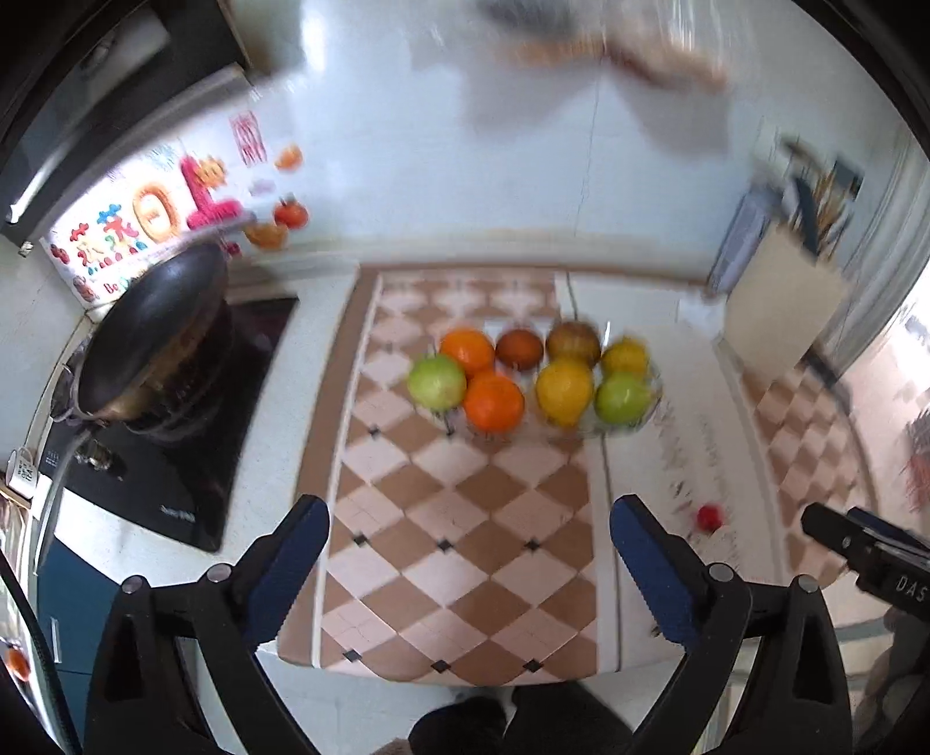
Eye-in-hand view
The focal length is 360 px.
(1) If the small red tomato at (292,213) and the round green fruit at (437,384) were both pushed leftward across the camera's view, which of the round green fruit at (437,384) or the small red tomato at (292,213) would be in the lead?
Solution: The small red tomato
(2) If this photo were mirrored left-to-right, would the small red tomato at (292,213) then appear to the left of the brown fruit at (573,339)?
Solution: No
(3) For a loop over y counting down from height-1 in top-left-origin pixel coordinates, which is reached first, the brown fruit at (573,339) or the small red tomato at (292,213)?
Solution: The brown fruit
(4) If a waterline drawn on the image rose steadily from its bottom edge, which of the round green fruit at (437,384) or the small red tomato at (292,213) would it reach first?
Solution: The round green fruit
